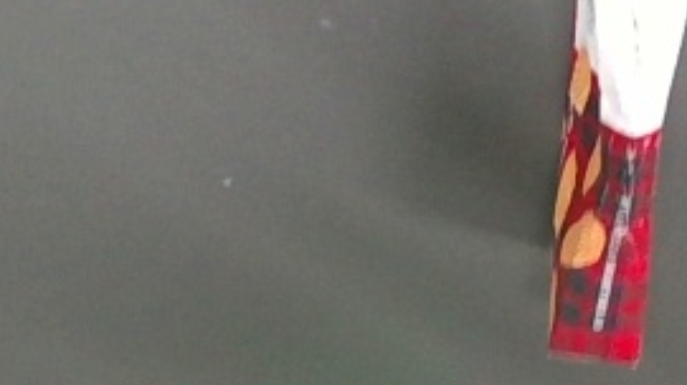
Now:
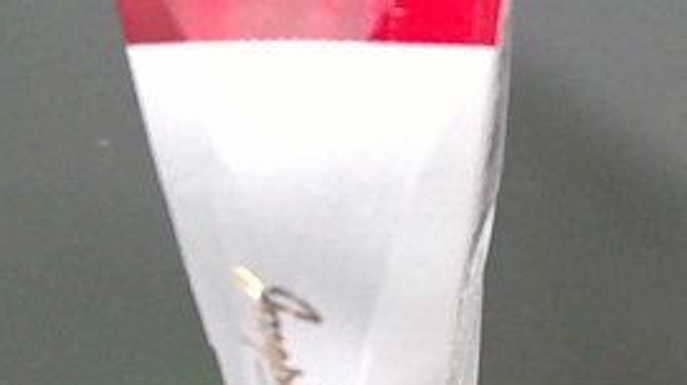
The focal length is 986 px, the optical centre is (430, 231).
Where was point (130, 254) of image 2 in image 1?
[252, 302]
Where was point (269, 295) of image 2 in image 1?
moved
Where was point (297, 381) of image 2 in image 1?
moved
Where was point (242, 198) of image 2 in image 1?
moved
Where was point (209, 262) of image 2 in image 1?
moved
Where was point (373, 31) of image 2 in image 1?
moved
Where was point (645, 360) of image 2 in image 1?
out of view
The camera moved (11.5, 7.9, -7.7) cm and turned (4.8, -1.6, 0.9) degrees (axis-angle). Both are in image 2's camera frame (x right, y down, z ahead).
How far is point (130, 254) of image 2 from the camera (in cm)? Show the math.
In image 1: (252, 302)
Lens distortion: small
With the camera's turn undone = (252, 302) rotated by (-4.8, 1.6, -0.9) degrees = (281, 388)
Shift in x = 281 − 130 = 151 px
Pixels from centre = 281 − 430 = -149 px
Depth = (focal length × move right − pixels from centre × move ahead) / shift = (986 × 11.5 − (-149) × (-7.7)) / 151 = (11339 − 1147.3) / 151 = 10191.7 / 151 = 67.5 cm
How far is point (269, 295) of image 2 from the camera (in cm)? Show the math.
In image 1: it moved, so can't triangulate
Depth by eye ≈ 9.6 cm
